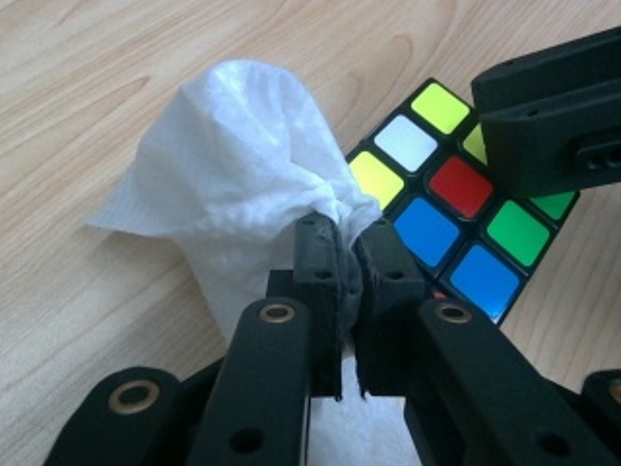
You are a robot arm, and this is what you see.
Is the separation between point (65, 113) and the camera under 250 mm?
Yes.
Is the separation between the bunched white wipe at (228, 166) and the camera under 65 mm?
No.
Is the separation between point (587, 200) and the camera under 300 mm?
Yes.
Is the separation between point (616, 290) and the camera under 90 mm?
No.
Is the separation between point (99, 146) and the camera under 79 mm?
No.
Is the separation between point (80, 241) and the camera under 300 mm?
Yes.
